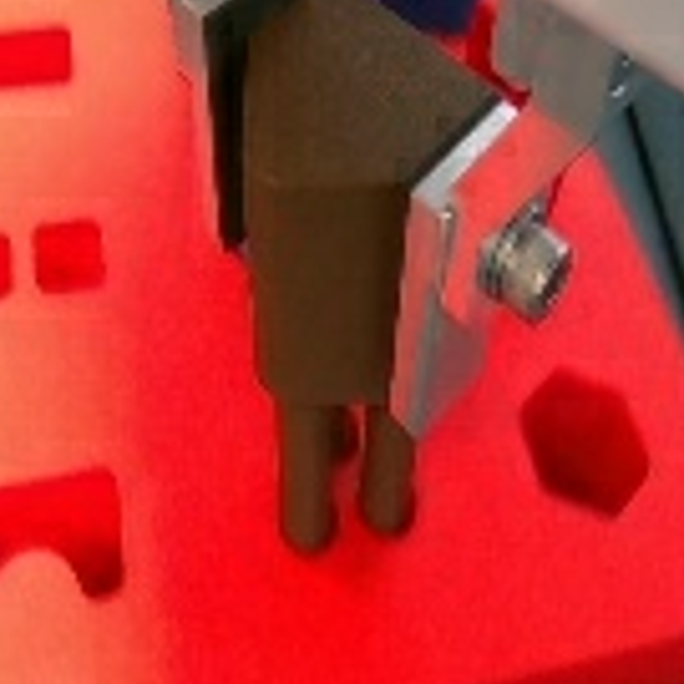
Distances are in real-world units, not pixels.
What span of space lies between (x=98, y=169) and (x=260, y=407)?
81 mm

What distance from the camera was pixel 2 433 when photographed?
189 millimetres

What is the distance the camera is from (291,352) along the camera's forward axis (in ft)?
0.46

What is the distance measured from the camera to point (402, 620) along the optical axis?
179 mm

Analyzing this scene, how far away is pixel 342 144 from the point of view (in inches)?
4.93

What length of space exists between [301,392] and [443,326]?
0.03m

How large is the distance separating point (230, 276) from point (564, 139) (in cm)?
13.2

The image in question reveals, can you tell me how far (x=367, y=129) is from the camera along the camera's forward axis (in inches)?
5.02

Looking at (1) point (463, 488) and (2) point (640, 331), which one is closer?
(1) point (463, 488)

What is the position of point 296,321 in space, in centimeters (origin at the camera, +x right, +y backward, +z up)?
(-0.8, -13.6, 0.2)

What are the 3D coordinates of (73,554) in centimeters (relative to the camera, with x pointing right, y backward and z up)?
(-7.1, -20.1, -4.2)

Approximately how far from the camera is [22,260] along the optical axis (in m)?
0.22

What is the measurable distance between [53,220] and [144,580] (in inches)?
3.59

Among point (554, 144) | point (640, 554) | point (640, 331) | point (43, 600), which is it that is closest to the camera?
point (554, 144)

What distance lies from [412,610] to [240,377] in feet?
0.21

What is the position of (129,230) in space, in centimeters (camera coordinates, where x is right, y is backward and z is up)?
(-6.1, -22.7, 2.4)

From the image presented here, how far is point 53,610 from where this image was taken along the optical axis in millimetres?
168

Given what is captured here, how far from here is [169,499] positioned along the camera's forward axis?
18.6cm

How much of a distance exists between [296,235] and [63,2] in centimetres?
18.9

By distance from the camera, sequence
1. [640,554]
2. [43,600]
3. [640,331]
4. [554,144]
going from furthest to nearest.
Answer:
[640,331] > [640,554] > [43,600] > [554,144]

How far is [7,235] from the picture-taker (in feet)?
0.72

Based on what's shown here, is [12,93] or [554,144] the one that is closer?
[554,144]

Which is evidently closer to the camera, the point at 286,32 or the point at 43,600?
the point at 286,32
